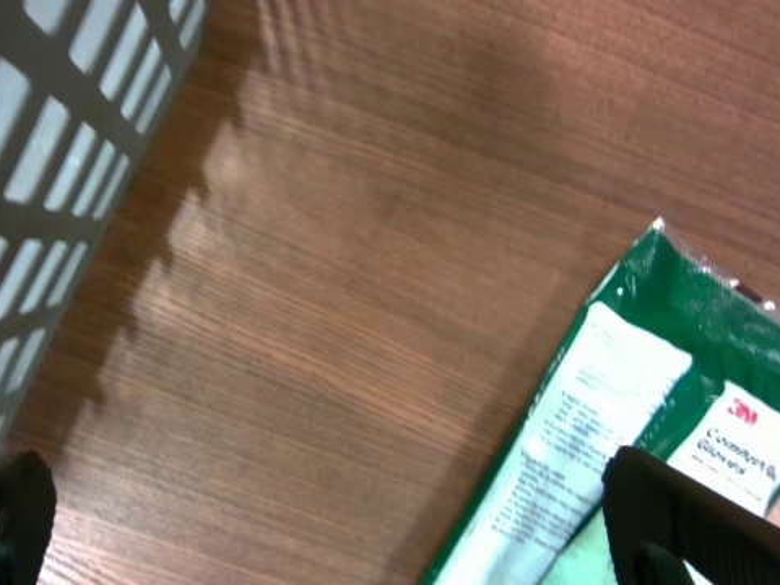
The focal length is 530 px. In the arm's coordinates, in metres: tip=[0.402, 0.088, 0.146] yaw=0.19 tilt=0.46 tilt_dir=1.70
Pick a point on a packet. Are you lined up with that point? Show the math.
Packet: pixel (673, 343)
Going straight down, the gripper lands at: (319, 366)
Offset right in the picture ≈ 0.165 m
Offset up in the picture ≈ 0.013 m
Picture right, in the arm's axes = (cos(yaw), sin(yaw)) = (cos(0.19), sin(0.19)) = (0.982, 0.189)
Picture up, in the arm's axes = (-sin(yaw), cos(yaw)) = (-0.189, 0.982)
Move = offset right * picture right + offset up * picture up = 0.165 * (0.982, 0.189) + 0.013 * (-0.189, 0.982) = (0.160, 0.044) m
Goal = tip + move = (0.402, 0.088) + (0.160, 0.044) = (0.562, 0.132) m
Distance to move = sqrt(0.160^2 + 0.044^2) = 0.166 m
Lined up (within 0.02 m)? 0.166 >= 0.02, so no
